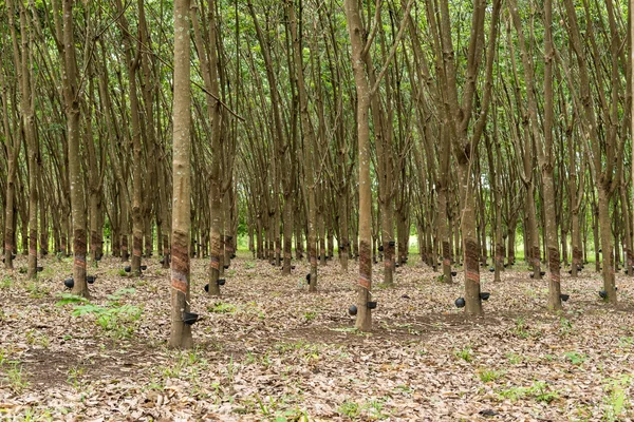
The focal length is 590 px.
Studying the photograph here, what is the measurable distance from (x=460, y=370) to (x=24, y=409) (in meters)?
4.73

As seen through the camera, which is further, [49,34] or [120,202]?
[120,202]

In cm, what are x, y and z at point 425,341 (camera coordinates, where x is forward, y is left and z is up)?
(884, -163, -197)

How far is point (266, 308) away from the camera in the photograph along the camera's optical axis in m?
11.0

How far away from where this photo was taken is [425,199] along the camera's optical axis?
80.3ft

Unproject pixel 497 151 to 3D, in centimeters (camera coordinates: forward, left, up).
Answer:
(1898, -583, 193)

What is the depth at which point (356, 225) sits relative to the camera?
33.4 meters

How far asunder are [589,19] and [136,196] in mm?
11429

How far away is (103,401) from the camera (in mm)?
5312

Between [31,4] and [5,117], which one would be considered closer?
[31,4]

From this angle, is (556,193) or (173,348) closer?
(173,348)

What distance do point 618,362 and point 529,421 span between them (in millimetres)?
3174

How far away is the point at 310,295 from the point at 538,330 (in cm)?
527

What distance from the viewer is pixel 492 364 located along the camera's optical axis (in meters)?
7.46

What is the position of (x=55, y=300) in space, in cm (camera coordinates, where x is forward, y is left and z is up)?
(1065, 475, -162)

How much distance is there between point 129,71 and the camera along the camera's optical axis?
46.8 feet

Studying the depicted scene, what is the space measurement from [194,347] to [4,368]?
2.16 meters

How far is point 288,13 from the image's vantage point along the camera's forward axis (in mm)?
14359

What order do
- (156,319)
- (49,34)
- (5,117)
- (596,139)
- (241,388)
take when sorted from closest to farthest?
(241,388) < (156,319) < (596,139) < (5,117) < (49,34)

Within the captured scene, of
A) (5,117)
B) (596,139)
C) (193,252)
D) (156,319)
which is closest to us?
(156,319)

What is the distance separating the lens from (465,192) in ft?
35.5

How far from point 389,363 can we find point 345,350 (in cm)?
77

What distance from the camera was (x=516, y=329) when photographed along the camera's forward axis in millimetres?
9750
